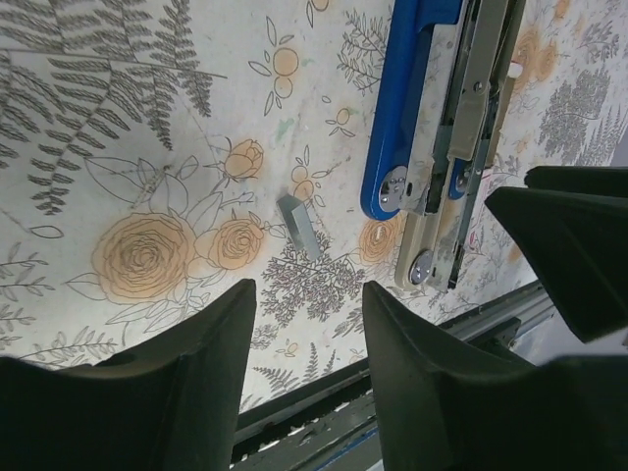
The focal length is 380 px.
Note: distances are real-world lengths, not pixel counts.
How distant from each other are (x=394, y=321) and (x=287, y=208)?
9.5 cm

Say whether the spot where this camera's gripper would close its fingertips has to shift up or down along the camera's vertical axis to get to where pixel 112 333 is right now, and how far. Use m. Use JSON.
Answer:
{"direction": "down", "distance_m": 0.020}

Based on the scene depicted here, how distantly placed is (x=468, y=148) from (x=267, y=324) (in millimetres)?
156

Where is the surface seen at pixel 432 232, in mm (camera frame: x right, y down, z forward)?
(80, -6, 264)

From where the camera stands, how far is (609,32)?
361 millimetres

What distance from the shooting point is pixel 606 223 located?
0.521 ft

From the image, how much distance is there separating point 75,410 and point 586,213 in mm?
191

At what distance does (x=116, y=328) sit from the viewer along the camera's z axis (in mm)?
156

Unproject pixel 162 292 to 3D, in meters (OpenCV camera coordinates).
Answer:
(-0.066, 0.023, 0.164)

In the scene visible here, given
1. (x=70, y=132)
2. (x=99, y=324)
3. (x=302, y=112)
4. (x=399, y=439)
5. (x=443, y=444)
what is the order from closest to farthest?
1. (x=443, y=444)
2. (x=399, y=439)
3. (x=70, y=132)
4. (x=99, y=324)
5. (x=302, y=112)

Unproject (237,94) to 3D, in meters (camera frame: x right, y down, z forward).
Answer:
(-0.031, -0.058, 0.151)

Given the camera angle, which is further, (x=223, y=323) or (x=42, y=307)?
(x=42, y=307)

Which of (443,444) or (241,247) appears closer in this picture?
(443,444)

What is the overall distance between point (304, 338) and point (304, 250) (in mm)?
68

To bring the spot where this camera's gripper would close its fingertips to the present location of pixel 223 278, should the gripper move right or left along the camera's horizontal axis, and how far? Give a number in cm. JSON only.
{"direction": "left", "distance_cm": 4.0}

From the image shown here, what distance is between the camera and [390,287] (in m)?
0.28

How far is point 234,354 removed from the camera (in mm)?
112

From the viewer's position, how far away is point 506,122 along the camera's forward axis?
0.30 m

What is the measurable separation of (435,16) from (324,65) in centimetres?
5.8

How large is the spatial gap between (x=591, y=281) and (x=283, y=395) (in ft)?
0.62

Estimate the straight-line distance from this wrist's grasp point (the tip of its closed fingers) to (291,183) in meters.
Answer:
0.06

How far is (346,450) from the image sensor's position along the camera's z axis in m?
0.34

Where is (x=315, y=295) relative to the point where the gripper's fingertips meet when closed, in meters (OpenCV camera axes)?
(0.003, 0.015, 0.082)

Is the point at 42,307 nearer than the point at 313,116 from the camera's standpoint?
Yes

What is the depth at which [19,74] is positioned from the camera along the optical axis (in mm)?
107

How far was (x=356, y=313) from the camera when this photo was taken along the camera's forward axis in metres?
0.27

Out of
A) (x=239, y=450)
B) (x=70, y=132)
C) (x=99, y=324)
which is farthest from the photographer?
(x=239, y=450)
